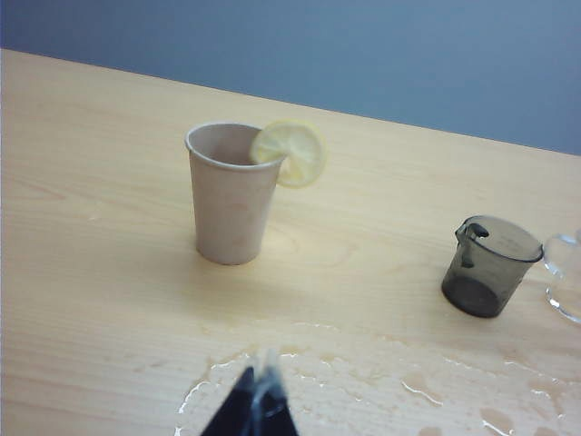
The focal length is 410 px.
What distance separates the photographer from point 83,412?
0.709ft

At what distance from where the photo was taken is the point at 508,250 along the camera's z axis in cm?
33.4

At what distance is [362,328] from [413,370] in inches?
1.71

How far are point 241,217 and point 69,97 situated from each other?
400 millimetres

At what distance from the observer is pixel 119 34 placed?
2.150 ft

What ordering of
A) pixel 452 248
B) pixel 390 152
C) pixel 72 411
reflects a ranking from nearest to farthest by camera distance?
pixel 72 411 → pixel 452 248 → pixel 390 152

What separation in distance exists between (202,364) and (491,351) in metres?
0.203

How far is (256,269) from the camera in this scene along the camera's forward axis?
1.083ft

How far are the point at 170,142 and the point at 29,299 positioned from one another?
0.267m

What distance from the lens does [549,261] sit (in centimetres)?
39.3

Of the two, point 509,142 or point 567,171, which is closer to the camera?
point 567,171

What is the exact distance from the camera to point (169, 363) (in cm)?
24.8

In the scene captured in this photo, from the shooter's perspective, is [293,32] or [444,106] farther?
[444,106]

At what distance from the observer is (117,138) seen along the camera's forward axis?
478 mm

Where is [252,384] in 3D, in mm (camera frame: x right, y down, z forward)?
(-27, 98, 245)

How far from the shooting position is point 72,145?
1.465 ft

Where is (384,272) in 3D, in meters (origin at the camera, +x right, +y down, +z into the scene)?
(0.074, 0.046, 0.354)
